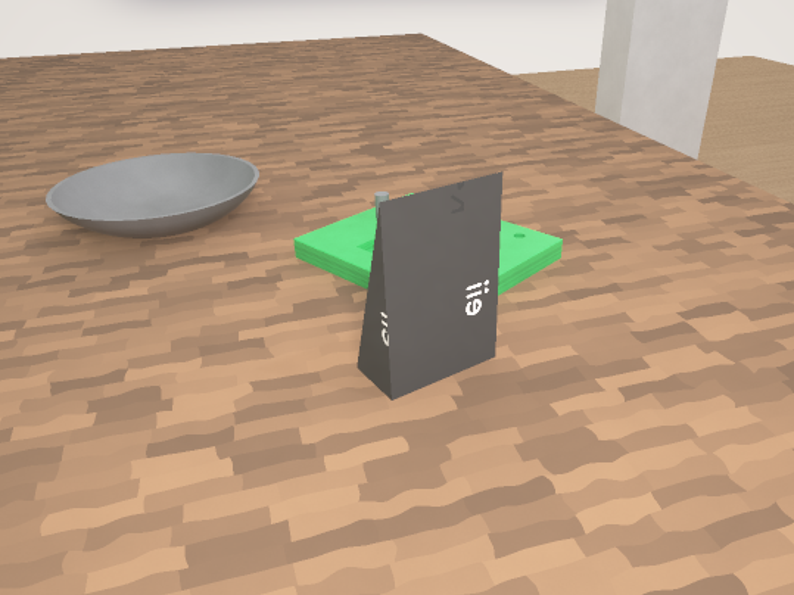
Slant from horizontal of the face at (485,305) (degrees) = 90
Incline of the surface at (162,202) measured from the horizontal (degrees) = 1
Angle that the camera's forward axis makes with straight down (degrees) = 61
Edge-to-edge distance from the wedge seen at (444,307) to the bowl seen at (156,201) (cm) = 16.8
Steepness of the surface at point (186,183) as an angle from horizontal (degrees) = 33
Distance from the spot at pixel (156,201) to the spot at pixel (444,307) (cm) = 29.5
